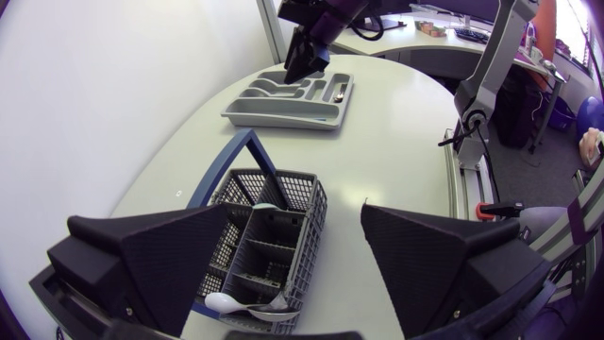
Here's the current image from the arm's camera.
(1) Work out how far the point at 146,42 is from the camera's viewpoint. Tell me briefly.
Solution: Close to 557 mm.
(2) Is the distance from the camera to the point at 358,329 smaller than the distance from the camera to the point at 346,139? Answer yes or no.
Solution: Yes.
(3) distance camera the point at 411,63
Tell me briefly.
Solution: It's 1826 mm away.
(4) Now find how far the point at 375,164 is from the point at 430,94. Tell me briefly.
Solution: Approximately 355 mm.
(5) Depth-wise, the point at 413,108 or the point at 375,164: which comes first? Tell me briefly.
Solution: It looks like the point at 375,164 is nearer.
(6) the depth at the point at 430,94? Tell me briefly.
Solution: 555 mm from the camera.
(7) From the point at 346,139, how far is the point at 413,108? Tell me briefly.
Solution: That's roughly 235 mm.
